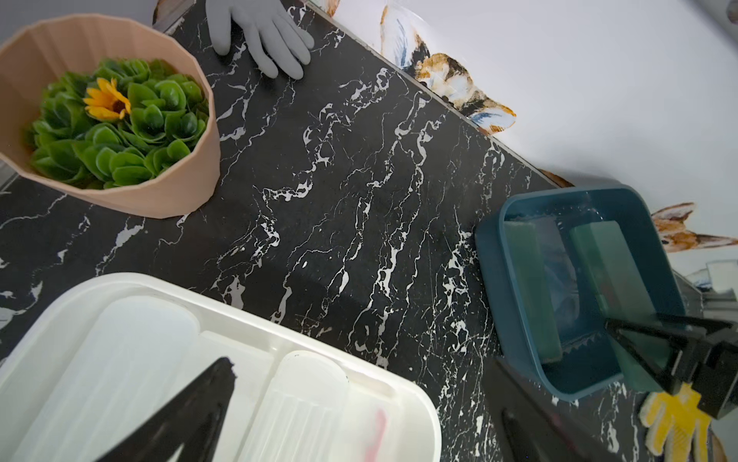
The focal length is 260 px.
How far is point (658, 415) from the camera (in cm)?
43.5
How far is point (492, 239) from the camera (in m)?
0.352
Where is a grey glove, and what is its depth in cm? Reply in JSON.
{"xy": [263, 35], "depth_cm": 35.4}
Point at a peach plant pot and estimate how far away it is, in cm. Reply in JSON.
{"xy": [120, 120], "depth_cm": 18.3}
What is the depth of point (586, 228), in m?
0.347
